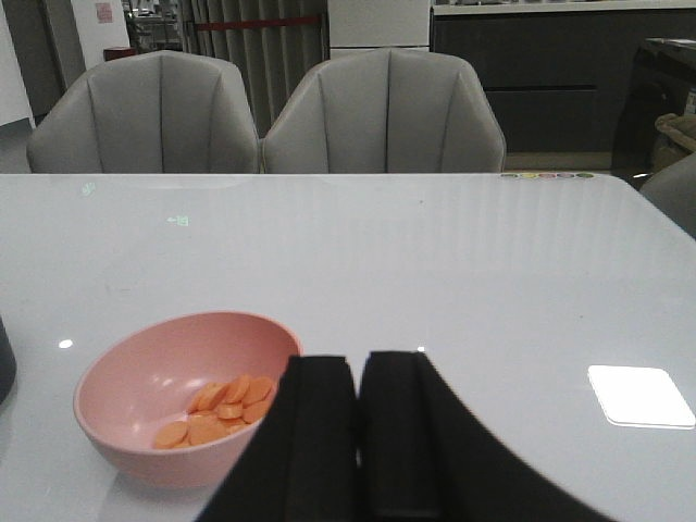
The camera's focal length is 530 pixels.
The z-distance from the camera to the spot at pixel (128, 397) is 35.2 centimeters.
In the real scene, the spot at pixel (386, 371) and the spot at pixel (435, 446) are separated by 2.4 centimeters, point to point.
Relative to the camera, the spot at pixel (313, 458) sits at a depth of 8.0 centimeters.
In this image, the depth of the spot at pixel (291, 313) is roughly 49.7 centimeters.
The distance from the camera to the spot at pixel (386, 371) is 10.7 centimeters.
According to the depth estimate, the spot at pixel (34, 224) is 72.3 centimeters from the camera.
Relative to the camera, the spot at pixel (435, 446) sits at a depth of 8.4 centimeters.
